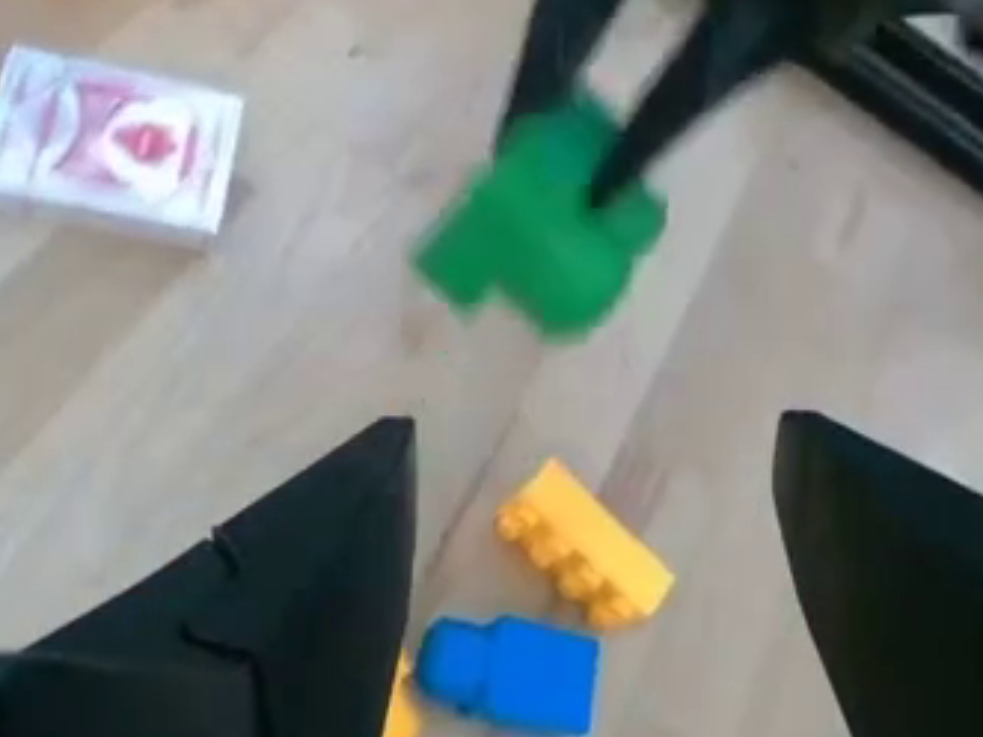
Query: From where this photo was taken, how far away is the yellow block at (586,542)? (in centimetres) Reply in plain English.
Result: In camera coordinates, the yellow block at (586,542) has a depth of 35.2 centimetres.
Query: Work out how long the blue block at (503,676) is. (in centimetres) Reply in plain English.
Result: A ruler laid along the blue block at (503,676) would read about 6.2 centimetres.
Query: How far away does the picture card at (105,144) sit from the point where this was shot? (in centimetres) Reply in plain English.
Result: The picture card at (105,144) lies at roughly 37.0 centimetres from the camera.
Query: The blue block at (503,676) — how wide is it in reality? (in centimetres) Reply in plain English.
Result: In reality, the blue block at (503,676) is 3.4 centimetres wide.
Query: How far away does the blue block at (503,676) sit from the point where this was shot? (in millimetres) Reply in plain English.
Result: The blue block at (503,676) lies at roughly 321 millimetres from the camera.
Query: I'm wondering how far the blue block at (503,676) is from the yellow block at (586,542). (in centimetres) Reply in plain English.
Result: Measured in 3D, the distance from the yellow block at (586,542) to the blue block at (503,676) is 5.7 centimetres.
